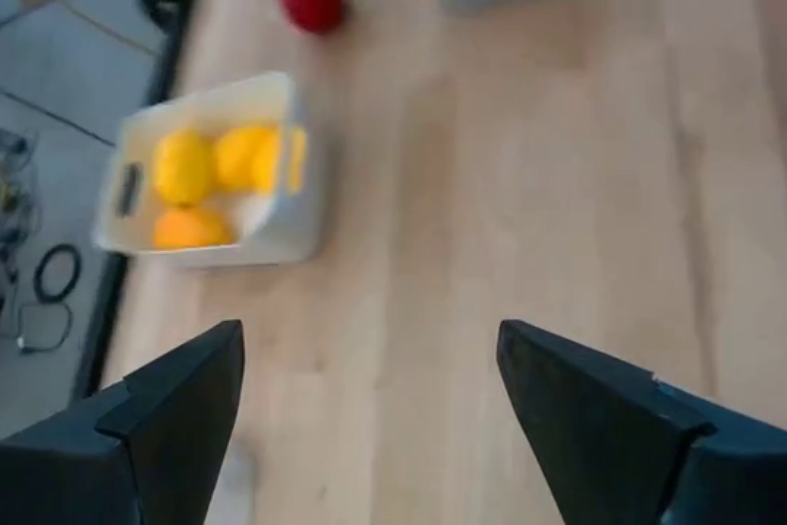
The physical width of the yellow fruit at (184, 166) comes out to 2.0 inches.
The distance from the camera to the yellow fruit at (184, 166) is 16.0 inches.
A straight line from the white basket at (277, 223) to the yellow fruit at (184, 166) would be 4.7 inches long.
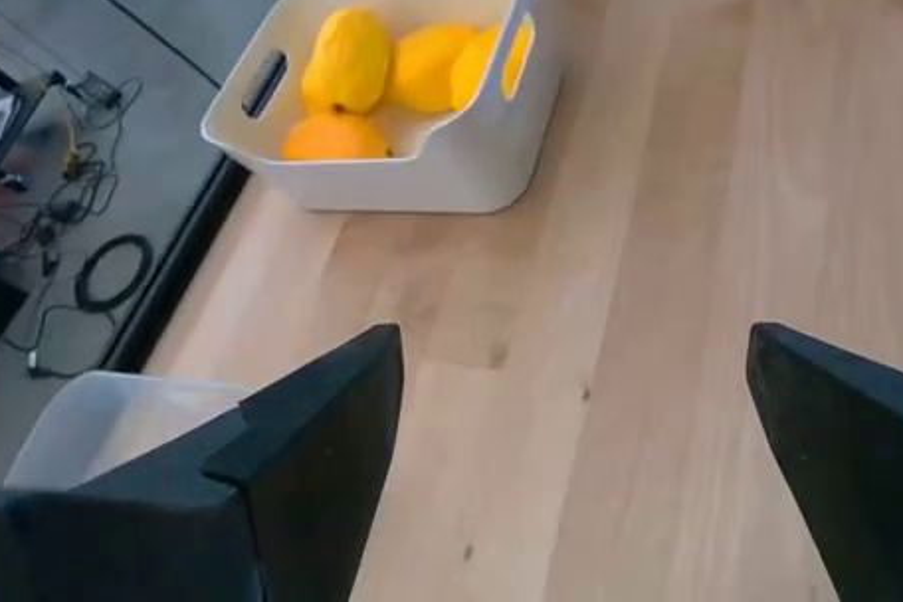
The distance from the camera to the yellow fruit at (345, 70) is 15.1 inches.
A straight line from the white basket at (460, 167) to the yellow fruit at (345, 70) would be 4.3 inches long.
